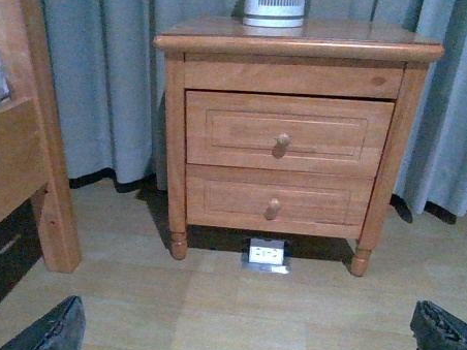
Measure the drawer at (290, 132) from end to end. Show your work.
Actual span ≈ 37.0 cm
Edges: (187, 125), (385, 140)
Apparent span = √((385 - 187)² + (140 - 125)²) = 199 px
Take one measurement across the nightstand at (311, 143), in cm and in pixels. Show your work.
Actual span ≈ 44.0 cm
Edges: (166, 130), (403, 152)
Apparent span = √((403 - 166)² + (152 - 130)²) = 238 px
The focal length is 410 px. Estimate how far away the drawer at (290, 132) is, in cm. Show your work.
Distance from the camera = focal length · actual span / apparent span = 410 · 37.0 / 199 = 76.2 cm
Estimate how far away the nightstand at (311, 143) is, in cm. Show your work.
Distance from the camera = focal length · actual span / apparent span = 410 · 44.0 / 238 = 75.8 cm
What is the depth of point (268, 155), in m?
0.812
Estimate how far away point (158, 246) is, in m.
1.021
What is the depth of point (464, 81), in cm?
96.3
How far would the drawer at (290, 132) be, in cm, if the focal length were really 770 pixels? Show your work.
Distance from the camera = focal length · actual span / apparent span = 770 · 37.0 / 199 = 143.2 cm
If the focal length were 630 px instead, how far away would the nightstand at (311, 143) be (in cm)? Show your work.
Distance from the camera = focal length · actual span / apparent span = 630 · 44.0 / 238 = 116.5 cm
